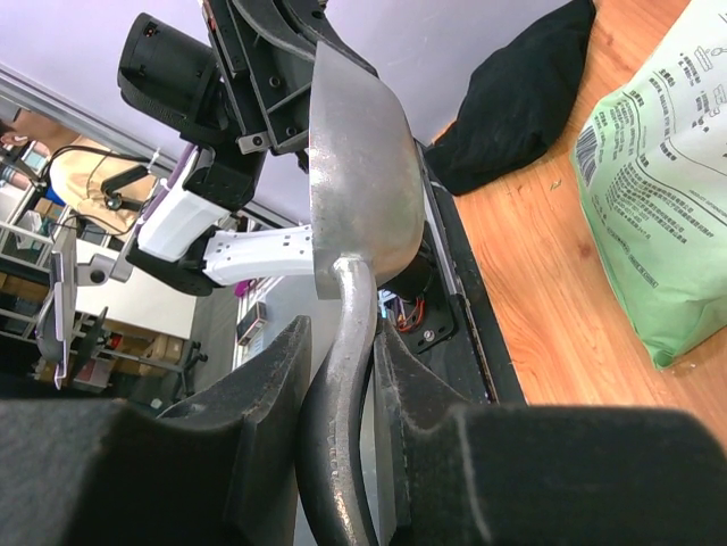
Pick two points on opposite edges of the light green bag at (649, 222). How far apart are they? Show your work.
Actual span ≈ 23.7 cm
Edge pixels: (649, 59), (649, 352)
Span in pixels = 352 - 59 = 293 px
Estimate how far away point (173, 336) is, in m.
4.12
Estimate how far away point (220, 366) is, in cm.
328.4
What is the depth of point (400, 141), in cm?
15.8
